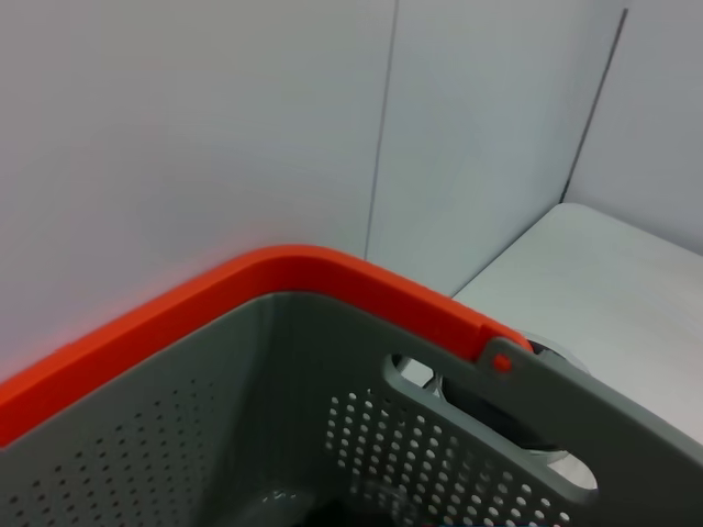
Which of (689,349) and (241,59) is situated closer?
(241,59)

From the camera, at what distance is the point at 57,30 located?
0.208 meters

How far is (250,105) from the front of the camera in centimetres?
28.9

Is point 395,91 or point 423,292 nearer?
point 423,292

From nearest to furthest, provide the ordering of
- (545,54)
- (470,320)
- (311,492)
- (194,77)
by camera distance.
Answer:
(194,77) → (470,320) → (311,492) → (545,54)

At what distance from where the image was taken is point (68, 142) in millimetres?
229

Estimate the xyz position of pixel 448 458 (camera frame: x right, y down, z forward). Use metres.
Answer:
(0.054, 0.099, 0.350)

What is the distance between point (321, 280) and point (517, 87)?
0.880ft

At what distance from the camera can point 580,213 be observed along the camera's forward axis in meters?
0.730

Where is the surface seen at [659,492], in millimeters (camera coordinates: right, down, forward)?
(126, 90, 270)

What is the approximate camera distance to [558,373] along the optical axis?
284 mm

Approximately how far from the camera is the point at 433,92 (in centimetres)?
40.9

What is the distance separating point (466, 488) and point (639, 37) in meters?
0.494

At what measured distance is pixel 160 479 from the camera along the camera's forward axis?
34.9cm

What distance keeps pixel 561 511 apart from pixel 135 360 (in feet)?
0.677

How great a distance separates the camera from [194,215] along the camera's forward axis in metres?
0.293

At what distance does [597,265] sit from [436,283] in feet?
0.653

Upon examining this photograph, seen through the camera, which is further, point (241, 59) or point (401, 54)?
point (401, 54)

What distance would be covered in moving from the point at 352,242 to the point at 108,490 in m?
0.193

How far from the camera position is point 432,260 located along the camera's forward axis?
0.532 metres

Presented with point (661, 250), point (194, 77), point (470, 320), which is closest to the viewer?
point (194, 77)

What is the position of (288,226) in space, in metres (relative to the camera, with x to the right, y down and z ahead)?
(-0.029, -0.022, 0.351)

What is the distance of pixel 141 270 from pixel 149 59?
0.290 feet
